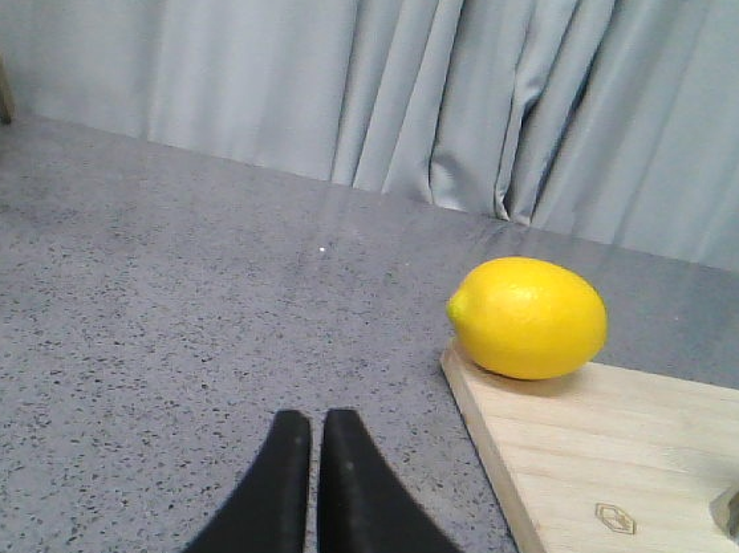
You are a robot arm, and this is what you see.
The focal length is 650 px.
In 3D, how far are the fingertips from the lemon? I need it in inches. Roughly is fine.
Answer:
9 inches
